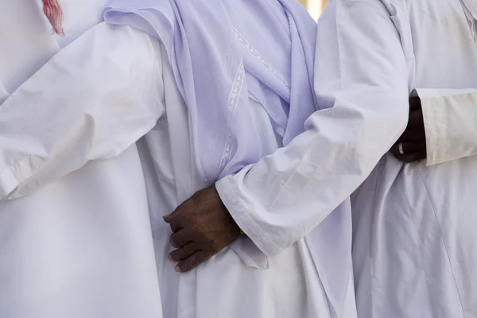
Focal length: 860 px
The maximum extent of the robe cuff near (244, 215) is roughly 0.15 metres.
